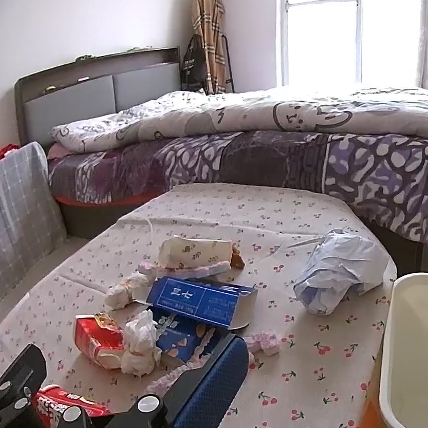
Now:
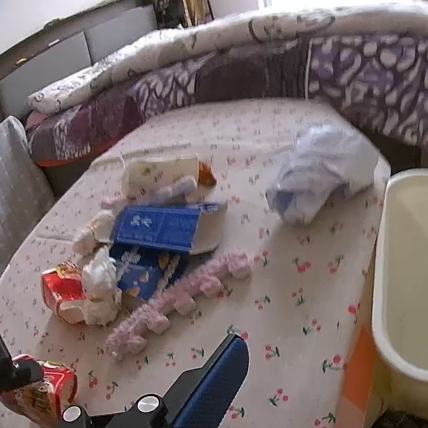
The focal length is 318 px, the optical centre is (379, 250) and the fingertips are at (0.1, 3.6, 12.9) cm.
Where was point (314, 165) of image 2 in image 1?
[336, 268]
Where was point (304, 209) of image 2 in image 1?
[326, 303]
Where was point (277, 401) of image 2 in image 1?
out of view
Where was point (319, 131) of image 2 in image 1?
[341, 236]
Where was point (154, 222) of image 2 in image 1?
[194, 296]
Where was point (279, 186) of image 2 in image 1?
[307, 283]
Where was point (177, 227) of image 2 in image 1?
[216, 305]
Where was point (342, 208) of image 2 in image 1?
[356, 303]
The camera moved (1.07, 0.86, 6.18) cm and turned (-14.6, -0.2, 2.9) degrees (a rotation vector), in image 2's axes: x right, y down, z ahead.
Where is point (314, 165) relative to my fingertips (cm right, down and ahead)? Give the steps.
In image 1: (336, 268)
Lens distortion: too large to triangulate
Depth by eye ≈ 25.1 cm
Right of the camera ≈ -5.3 cm
Down from the camera ≈ -7.0 cm
From the fingertips = (right, down, depth) - fingertips = (-5.3, -7.0, 25.1) - (0.1, 3.6, 12.9) = (-5.4, -10.6, 12.2) cm
Would closing now pinch that exact spot? no
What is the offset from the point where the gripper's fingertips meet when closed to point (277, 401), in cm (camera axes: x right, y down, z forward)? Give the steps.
In image 1: out of view, so can't triangulate
Depth by eye ≈ 17.4 cm
Right of the camera ≈ -6.3 cm
Down from the camera ≈ 9.3 cm
From the fingertips = (right, down, depth) - fingertips = (-6.3, 9.3, 17.4) - (0.1, 3.6, 12.9) = (-6.4, 5.7, 4.5) cm
Would closing now pinch that exact spot? no
